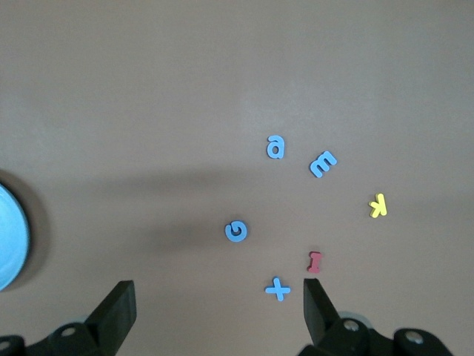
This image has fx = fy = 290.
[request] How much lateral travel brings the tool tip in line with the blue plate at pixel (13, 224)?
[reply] Left 12.9 inches
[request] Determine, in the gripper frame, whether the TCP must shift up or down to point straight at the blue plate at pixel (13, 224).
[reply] Down
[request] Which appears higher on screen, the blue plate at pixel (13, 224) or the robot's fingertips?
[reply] The blue plate at pixel (13, 224)
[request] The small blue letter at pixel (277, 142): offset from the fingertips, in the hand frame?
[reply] Right 2.7 inches, up 3.3 inches, forward 10.4 inches
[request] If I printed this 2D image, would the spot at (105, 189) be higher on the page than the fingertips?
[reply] Yes
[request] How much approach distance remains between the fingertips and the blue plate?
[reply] About 10.5 inches
